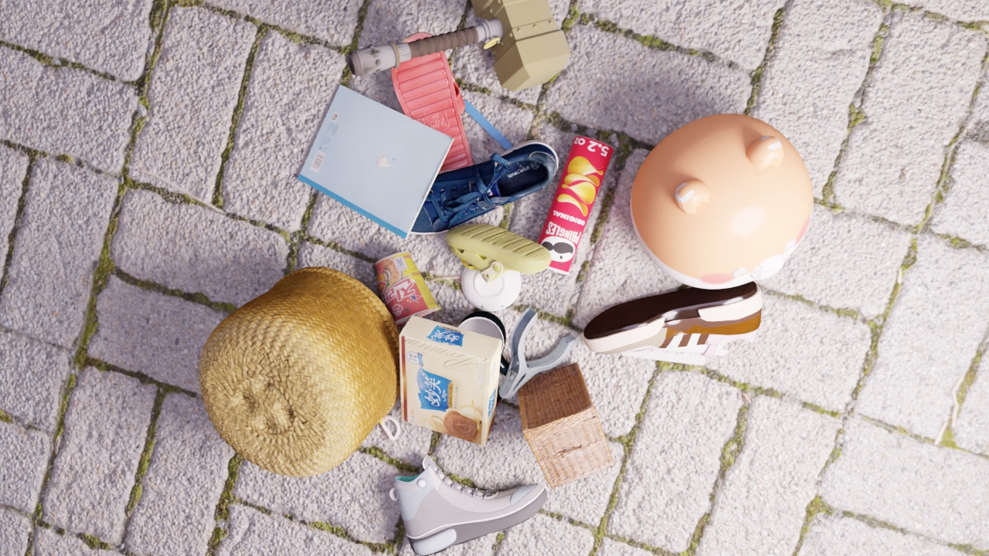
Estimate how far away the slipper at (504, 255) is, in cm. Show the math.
Edges: (448, 231), (542, 271)
Actual size across the view ≈ 16.9 cm
Size in the image = sqrt((542 - 448)^2 + (271 - 231)^2) = 102 px
Focal length ≈ 710 px
Distance from the camera = focal length * actual size / size in the image = 710 * 16.9 / 102 = 117.6 cm
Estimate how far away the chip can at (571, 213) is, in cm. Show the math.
Edges: (595, 140), (549, 268)
Actual size across the view ≈ 22.7 cm
Size in the image = sqrt((595 - 549)^2 + (268 - 140)^2) = 136 px
Distance from the camera = focal length * actual size / size in the image = 710 * 22.7 / 136 = 118.5 cm
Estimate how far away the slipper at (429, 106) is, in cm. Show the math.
Edges: (414, 57), (460, 168)
Actual size across the view ≈ 20.1 cm
Size in the image = sqrt((460 - 414)^2 + (168 - 57)^2) = 120 px
Distance from the camera = focal length * actual size / size in the image = 710 * 20.1 / 120 = 118.9 cm
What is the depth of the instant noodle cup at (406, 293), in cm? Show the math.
Edges: (388, 256), (422, 317)
Actual size across the view ≈ 11.8 cm
Size in the image = sqrt((422 - 388)^2 + (317 - 256)^2) = 70 px
Distance from the camera = focal length * actual size / size in the image = 710 * 11.8 / 70 = 119.7 cm
